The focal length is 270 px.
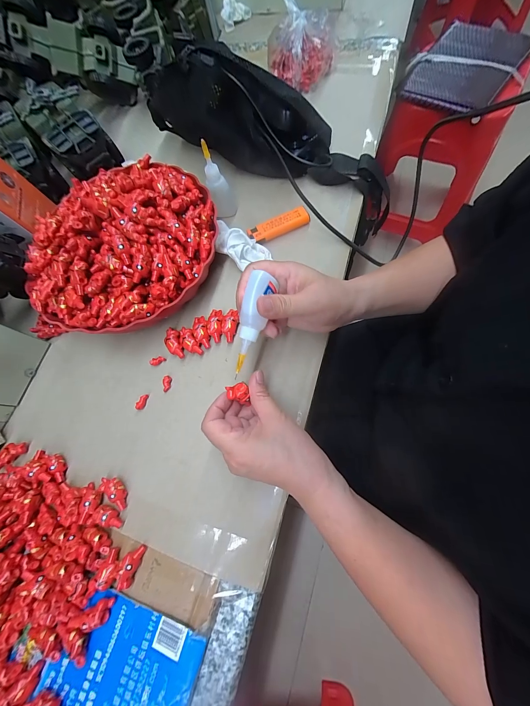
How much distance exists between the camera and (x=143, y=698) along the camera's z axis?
224 millimetres

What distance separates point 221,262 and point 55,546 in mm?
350

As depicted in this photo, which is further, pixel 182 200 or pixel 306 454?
pixel 182 200

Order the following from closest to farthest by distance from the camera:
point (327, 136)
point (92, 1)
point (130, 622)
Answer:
point (130, 622) < point (327, 136) < point (92, 1)

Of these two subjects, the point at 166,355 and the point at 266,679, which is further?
the point at 266,679

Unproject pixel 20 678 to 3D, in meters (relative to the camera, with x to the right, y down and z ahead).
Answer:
(-0.214, 0.285, 0.232)

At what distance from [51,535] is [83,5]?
2.810 ft

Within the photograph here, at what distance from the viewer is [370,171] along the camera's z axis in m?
0.36

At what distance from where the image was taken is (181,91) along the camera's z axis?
32.4cm

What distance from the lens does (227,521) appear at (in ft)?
0.85

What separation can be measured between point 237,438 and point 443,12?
100.13 inches

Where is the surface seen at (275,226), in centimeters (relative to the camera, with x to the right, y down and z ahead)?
(1.4, -16.1, 33.8)

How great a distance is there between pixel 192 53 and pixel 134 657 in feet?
2.04

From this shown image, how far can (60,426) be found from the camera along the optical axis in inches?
12.34

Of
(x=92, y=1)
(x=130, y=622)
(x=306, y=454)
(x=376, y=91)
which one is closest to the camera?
(x=306, y=454)

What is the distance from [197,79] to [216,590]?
547 mm

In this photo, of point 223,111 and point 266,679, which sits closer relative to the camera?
point 223,111

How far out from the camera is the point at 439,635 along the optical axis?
0.621 feet

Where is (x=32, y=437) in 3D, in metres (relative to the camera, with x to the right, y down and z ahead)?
(-0.276, 0.100, 0.315)

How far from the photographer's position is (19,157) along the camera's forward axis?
374 millimetres

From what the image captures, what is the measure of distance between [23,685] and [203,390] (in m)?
0.29

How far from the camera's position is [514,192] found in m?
0.23

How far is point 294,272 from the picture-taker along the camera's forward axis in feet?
0.80
